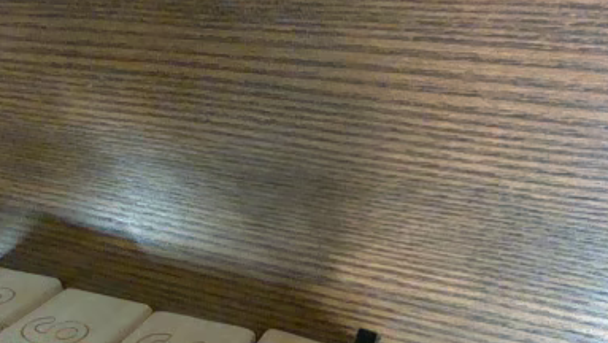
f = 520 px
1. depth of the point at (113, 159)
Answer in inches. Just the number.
5.1
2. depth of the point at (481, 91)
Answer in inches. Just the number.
3.9
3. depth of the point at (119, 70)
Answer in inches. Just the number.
4.8
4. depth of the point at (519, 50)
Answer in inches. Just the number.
3.8
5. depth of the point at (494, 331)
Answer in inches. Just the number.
4.4
